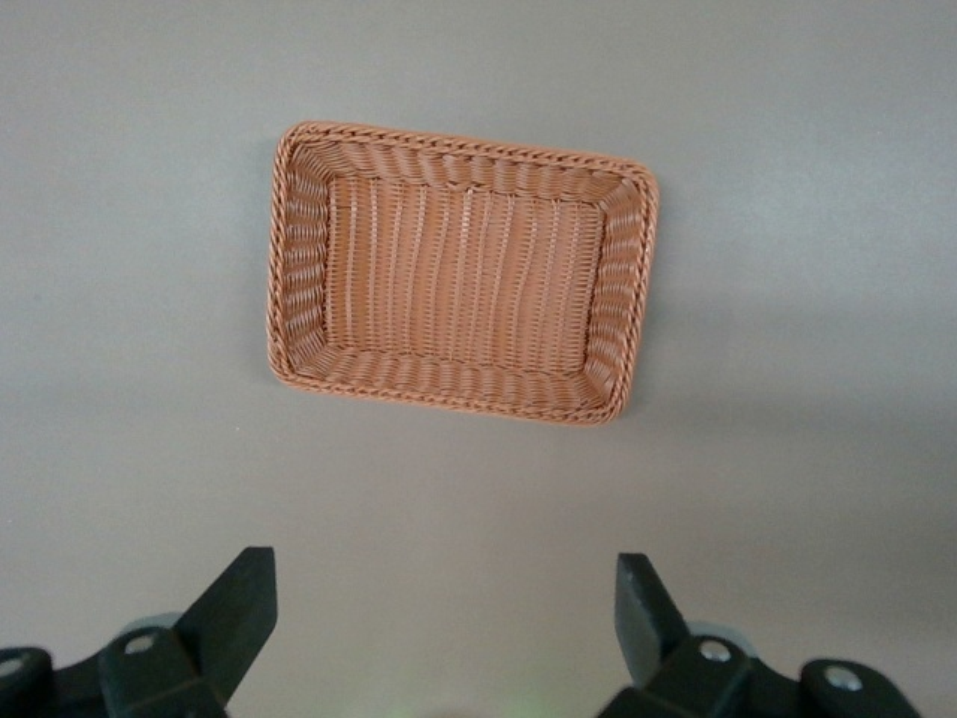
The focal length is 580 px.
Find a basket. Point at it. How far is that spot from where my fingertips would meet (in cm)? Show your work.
Where the fingertips would meet: at (446, 584), depth ≈ 16.4 cm
Basket: at (461, 269), depth ≈ 58.7 cm
Ahead = object depth - fingertip depth = 58.7 - 16.4 = 42.3 cm
Right of the fingertips ≈ -1.2 cm
Down from the fingertips ≈ -15.9 cm
Distance = sqrt(ahead^2 + right^2 + down^2) = sqrt(42.3^2 + (-1.2)^2 + (-15.9)^2) = 45.2 cm
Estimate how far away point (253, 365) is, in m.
0.613
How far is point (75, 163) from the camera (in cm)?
57.7
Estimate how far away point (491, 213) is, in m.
0.575
